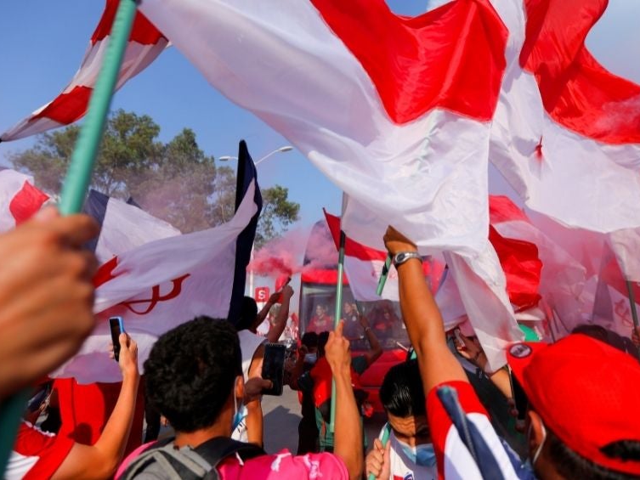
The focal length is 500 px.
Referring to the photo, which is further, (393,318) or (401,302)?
(393,318)

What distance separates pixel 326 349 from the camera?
6.59 feet

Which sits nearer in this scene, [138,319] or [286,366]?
[138,319]

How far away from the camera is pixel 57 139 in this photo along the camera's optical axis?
1114cm

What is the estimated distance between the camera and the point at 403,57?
8.41 feet

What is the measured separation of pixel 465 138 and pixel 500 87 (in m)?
0.49

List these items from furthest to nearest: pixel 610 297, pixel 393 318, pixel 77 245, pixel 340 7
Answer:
1. pixel 393 318
2. pixel 610 297
3. pixel 340 7
4. pixel 77 245

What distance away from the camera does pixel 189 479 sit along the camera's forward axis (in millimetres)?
1401

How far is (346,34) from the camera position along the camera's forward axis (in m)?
2.38

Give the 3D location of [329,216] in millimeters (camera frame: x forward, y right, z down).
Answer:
(4086, 77, -195)

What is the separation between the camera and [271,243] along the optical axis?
8.29 meters

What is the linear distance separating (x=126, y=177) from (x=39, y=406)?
14.5 ft

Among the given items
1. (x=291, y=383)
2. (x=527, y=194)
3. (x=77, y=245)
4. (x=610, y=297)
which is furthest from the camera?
(x=291, y=383)

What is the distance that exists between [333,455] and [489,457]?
55 cm

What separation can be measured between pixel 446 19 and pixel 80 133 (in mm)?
2411

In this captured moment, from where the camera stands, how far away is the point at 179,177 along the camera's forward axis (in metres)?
7.81

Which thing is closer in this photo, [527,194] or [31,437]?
[31,437]

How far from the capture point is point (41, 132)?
292cm

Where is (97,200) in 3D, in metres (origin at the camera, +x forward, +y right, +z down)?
(3.82, -1.70, -0.30)

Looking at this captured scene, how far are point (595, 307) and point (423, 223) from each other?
119 inches

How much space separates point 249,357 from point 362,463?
1.46 metres

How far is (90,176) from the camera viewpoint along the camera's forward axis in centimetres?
75

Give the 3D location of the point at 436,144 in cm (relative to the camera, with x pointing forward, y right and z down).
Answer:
(237, 56, -46)
